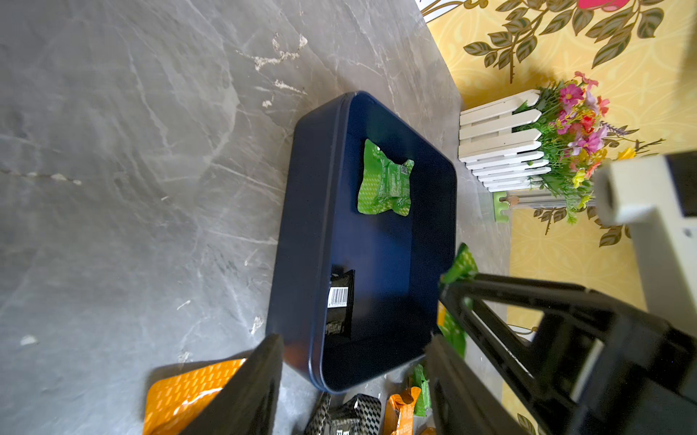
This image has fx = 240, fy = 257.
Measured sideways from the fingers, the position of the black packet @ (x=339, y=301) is one centimetre to the left.
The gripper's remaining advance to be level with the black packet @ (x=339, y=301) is nine centimetres.
